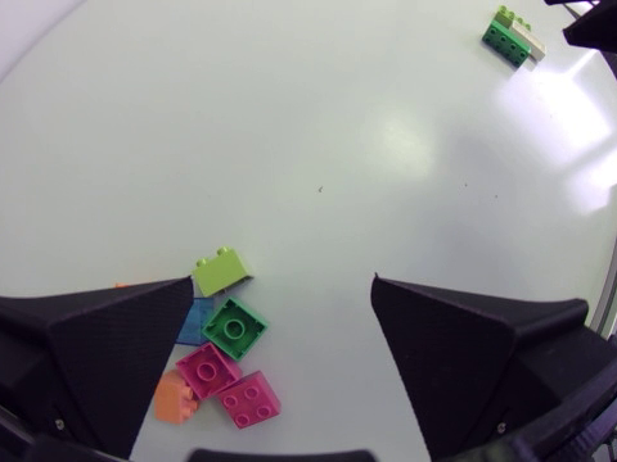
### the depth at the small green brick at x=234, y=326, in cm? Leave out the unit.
18.1

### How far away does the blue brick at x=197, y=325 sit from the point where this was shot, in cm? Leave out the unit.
17.3

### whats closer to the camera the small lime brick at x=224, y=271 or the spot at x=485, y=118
small lime brick at x=224, y=271

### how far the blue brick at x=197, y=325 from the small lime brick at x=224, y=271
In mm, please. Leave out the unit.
43

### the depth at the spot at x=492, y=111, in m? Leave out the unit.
0.242

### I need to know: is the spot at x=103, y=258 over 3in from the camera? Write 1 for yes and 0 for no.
1

